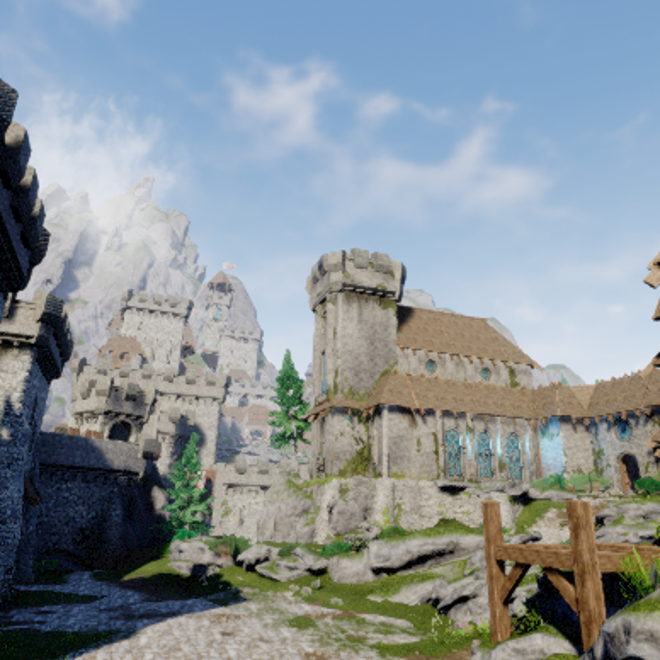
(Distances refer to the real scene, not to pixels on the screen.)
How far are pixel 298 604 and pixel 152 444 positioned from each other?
2838cm

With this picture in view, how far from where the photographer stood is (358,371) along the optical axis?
48.6m

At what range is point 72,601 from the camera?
1168 inches

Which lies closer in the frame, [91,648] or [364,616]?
[91,648]

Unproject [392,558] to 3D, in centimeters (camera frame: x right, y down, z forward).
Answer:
(345, 1290, 3187)

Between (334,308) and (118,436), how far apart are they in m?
28.2

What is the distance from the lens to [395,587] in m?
30.5

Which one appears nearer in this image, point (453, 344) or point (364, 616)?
point (364, 616)

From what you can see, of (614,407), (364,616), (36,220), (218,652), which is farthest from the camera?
(614,407)

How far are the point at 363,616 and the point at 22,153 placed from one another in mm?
24646

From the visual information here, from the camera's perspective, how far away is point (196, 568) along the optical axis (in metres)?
38.7

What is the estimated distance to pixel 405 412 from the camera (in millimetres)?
45768

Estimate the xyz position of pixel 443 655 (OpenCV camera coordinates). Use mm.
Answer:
(3870, 11238, 19740)

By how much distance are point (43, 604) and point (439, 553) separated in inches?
839

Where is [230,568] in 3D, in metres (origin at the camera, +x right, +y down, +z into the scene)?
(-6.75, 15.93, 37.20)

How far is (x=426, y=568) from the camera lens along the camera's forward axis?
31900 millimetres

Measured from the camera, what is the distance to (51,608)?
2763cm

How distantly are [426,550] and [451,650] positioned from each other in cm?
1147

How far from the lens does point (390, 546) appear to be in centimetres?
3229

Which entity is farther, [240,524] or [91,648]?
[240,524]

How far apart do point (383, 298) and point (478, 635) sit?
32728 mm

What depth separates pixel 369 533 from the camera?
1582 inches

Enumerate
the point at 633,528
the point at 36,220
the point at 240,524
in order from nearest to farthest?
the point at 36,220
the point at 633,528
the point at 240,524
